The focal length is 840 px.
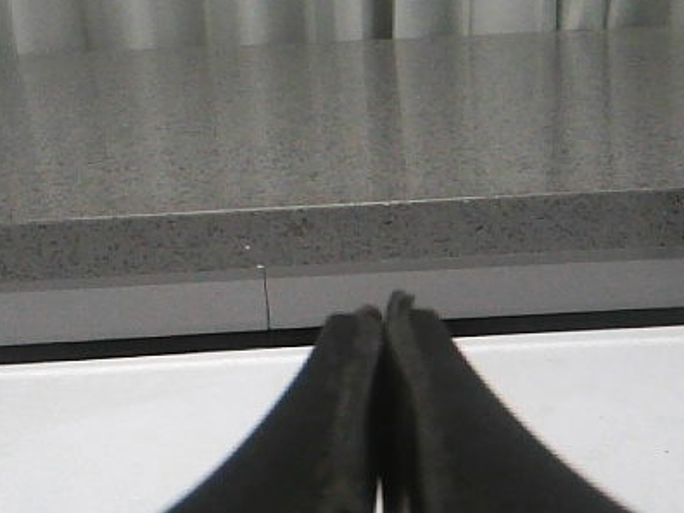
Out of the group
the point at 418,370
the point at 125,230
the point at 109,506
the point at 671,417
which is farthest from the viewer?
the point at 125,230

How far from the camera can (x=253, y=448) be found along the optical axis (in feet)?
0.280

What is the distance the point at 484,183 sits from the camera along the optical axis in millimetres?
536

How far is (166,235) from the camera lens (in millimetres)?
524

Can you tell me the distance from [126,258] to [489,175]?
23.6 cm

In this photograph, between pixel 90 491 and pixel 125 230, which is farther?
pixel 125 230

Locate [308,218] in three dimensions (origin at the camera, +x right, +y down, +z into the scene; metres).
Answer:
(-0.021, -0.023, 0.518)

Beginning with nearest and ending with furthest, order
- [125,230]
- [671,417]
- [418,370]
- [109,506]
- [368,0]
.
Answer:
[418,370], [109,506], [671,417], [125,230], [368,0]

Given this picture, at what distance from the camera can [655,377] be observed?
0.498 m

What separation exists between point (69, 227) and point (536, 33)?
756 millimetres

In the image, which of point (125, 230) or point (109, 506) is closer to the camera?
point (109, 506)

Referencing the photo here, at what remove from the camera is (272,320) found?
1.833 feet

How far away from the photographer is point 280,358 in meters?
0.546

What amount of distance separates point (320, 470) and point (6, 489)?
411 mm

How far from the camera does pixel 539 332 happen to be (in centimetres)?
55.5

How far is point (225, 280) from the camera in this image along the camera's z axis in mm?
535

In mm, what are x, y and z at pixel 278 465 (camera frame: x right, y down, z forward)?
(-6, 19, 82)

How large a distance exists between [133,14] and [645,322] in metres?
0.832

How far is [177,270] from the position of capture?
0.534 meters

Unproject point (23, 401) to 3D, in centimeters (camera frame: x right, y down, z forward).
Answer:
(-18.6, 8.4, 52.0)

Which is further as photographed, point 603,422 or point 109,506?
point 603,422

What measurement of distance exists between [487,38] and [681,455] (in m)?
0.752

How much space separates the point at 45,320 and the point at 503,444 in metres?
0.517
